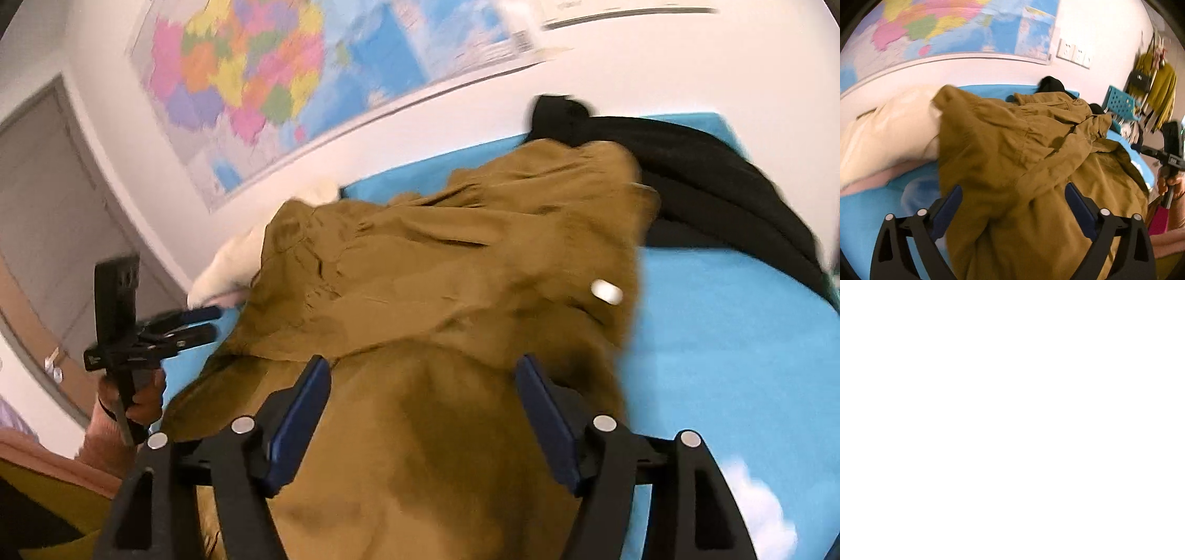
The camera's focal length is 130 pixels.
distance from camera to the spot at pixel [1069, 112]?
0.322 m
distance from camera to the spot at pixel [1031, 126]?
0.254 m
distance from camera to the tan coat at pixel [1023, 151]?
0.227 m
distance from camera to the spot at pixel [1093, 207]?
0.070 m
